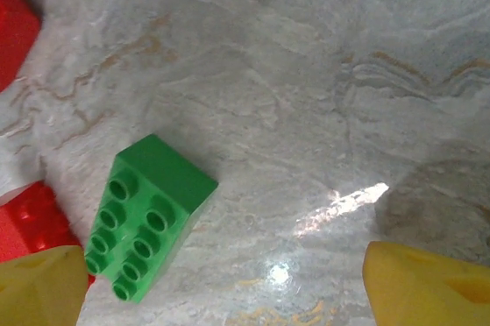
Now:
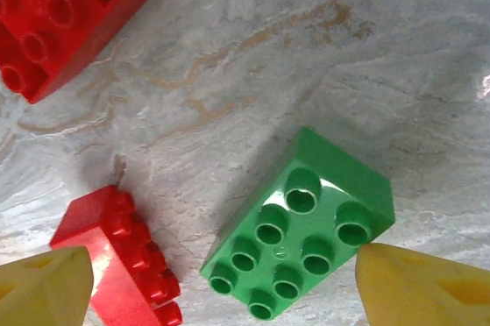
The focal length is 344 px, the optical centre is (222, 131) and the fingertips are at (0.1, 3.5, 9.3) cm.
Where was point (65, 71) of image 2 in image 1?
out of view
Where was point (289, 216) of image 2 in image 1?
[123, 206]
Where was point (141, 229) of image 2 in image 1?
[57, 219]
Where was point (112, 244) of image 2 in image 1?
[16, 225]
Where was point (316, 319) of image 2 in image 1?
[197, 316]
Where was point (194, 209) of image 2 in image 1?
[94, 205]
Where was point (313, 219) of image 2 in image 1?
[137, 208]
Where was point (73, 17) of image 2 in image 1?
out of view
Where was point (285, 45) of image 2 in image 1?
[125, 67]
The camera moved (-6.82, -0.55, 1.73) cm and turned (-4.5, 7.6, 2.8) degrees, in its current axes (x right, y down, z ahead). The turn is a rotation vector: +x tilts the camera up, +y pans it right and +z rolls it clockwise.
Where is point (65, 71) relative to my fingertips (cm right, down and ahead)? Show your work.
Match in image 1: out of view, so can't triangulate
Depth ≈ 10.7 cm
Right of the camera = (x - centre x) × depth / focal length = (65 - 222) × 10.7 / 344 = -4.9 cm
Down from the camera = (y - centre y) × depth / focal length = (71 - 131) × 10.7 / 344 = -1.9 cm
From the fingertips = (right, down, depth) - fingertips = (-4.9, -1.9, 10.7) - (0.1, 3.5, 9.3) = (-5.0, -5.4, 1.4) cm
Between the fingers? no
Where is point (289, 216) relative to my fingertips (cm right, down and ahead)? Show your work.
Match in image 1: (123, 206)
Lens distortion: small
With the camera's turn undone = (123, 206) rotated by (4.5, -7.6, -2.8) degrees = (77, 187)
Disparity in x = 77 - 289 = -212 px
Pixels from centre = 77 - 222 = -145 px
Depth = (focal length × move right - pixels from centre × move ahead) / disparity = (344 × (-6.82) - (-145) × 1.73) / (-212) = (-2346.08 - (-250.85)) / (-212) = -2095.23 / (-212) = 9.9 cm
Right of the camera = (x - centre x) × depth / focal length = (289 - 222) × 9.9 / 344 = 1.9 cm
Down from the camera = (y - centre y) × depth / focal length = (216 - 131) × 9.9 / 344 = 2.4 cm
From the fingertips = (right, down, depth) - fingertips = (1.9, 2.4, 9.9) - (0.1, 3.5, 9.3) = (1.8, -1.1, 0.6) cm
Between the fingers? maybe
